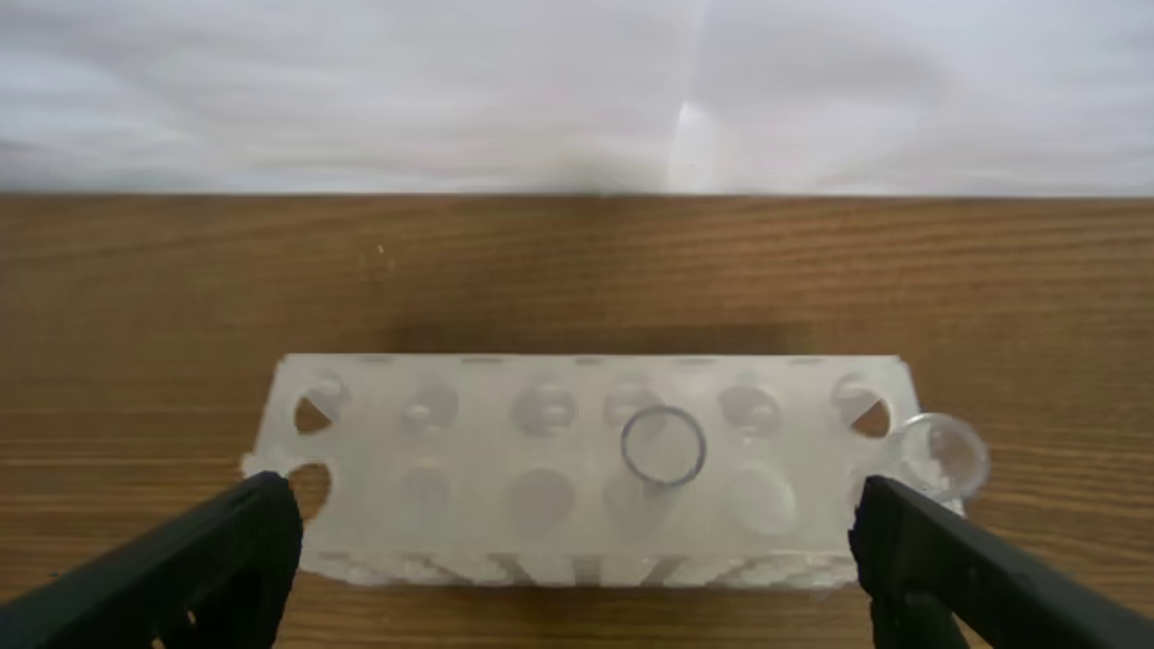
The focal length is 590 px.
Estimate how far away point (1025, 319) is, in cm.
27.8
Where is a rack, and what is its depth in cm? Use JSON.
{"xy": [473, 491], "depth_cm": 15.5}
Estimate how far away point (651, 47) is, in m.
0.242
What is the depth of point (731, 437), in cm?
15.8
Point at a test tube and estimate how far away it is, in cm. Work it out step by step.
Pixel: (662, 447)
Endpoints: (615, 517), (684, 414)
Apparent span = √((684 − 615)² + (517 − 414)²) = 124 px
Actual span ≈ 3.3 cm
Distance from the camera = focal length × actual span / apparent span = 590 × 3.3 / 124 = 15.7 cm
